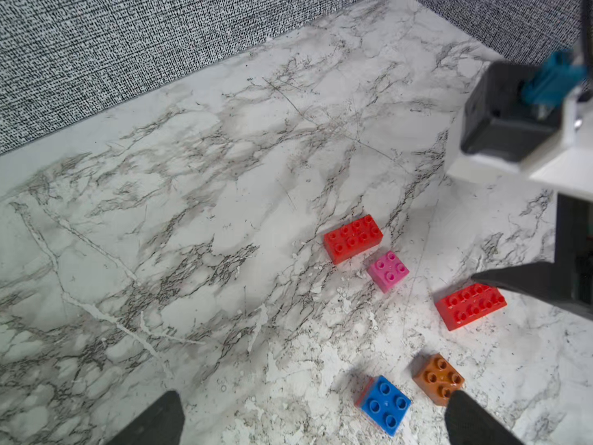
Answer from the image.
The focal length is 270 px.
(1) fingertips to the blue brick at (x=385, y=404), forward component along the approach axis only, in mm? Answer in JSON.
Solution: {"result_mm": 85}
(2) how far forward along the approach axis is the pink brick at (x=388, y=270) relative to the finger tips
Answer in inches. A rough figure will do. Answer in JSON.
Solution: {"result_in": 7}
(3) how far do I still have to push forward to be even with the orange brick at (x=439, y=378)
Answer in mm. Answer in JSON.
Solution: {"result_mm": 112}
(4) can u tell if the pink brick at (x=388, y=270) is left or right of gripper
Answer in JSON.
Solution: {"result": "right"}
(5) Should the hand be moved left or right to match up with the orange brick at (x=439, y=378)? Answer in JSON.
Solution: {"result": "right"}
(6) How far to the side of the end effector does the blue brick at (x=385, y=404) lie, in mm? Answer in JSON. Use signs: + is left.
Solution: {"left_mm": -64}
